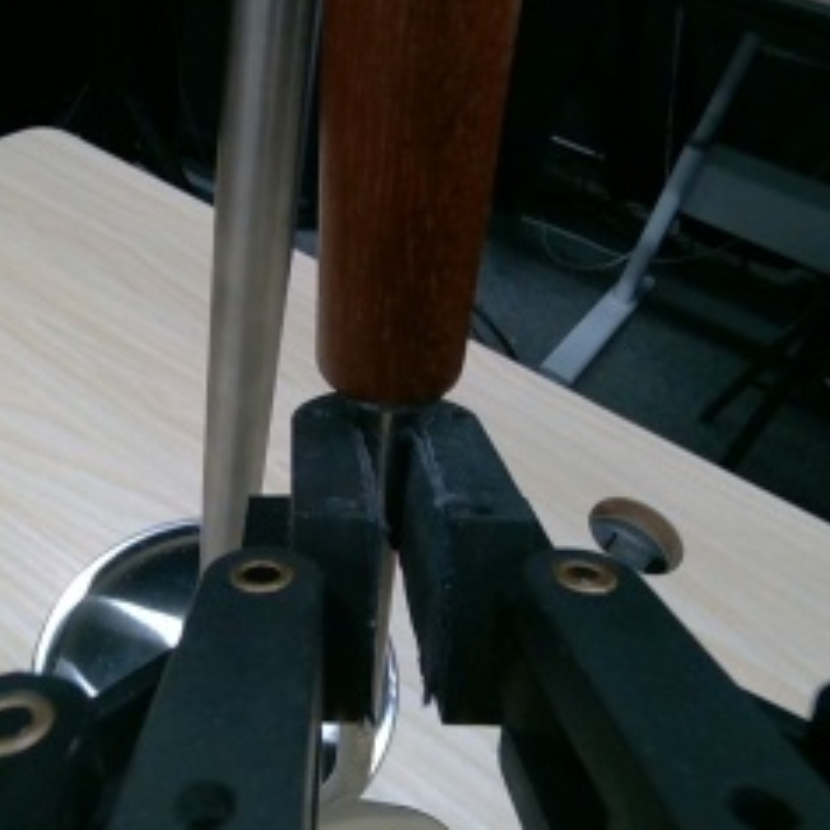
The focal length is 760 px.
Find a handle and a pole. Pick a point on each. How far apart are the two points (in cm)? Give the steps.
Handle: at (411, 183), depth ≈ 8.1 cm
Pole: at (257, 253), depth ≈ 16.8 cm
Offset in the image plane ≈ 2.5 cm
Depth offset = 16.8 - 8.1 = 8.7 cm
Distance = sqrt(offset in the image plane^2 + depth offset^2) = sqrt(2.5^2 + 8.7^2) = 9.1 cm
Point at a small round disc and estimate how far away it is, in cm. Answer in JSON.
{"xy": [124, 611], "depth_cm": 32.4}
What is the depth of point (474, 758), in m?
0.302
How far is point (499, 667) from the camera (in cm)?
7.8
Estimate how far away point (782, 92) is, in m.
1.414
